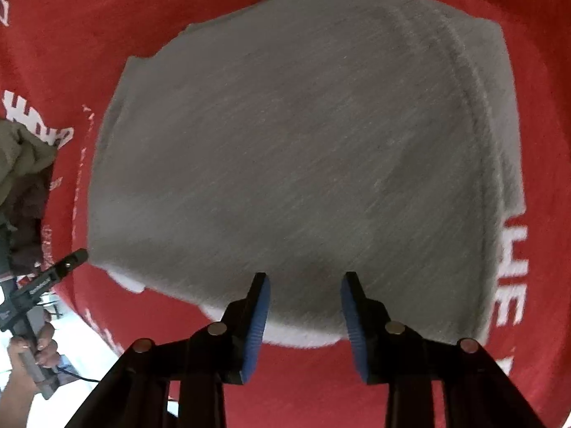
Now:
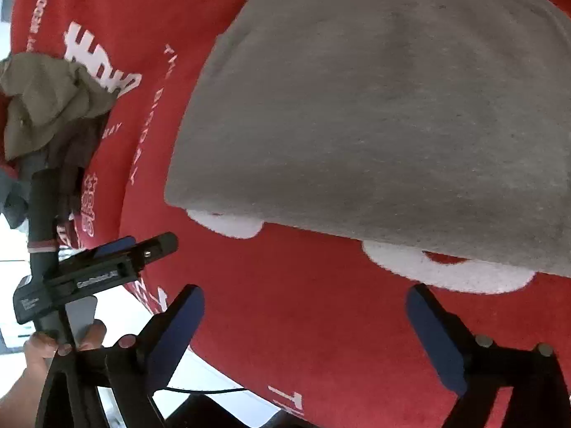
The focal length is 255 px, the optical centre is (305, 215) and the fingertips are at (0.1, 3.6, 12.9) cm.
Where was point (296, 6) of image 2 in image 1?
[160, 69]
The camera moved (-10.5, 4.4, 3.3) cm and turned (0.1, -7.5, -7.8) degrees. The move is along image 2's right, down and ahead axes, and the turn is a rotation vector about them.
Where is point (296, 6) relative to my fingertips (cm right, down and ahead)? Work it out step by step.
Match in image 1: (160, 69)
Lens distortion: too large to triangulate
Depth: about 19.1 cm
Right of the camera: about -0.9 cm
Down from the camera: about -21.0 cm
From the fingertips = (right, down, depth) - fingertips = (-0.9, -21.0, 19.1) - (0.1, 3.6, 12.9) = (-1.0, -24.6, 6.2) cm
Between the fingers? no
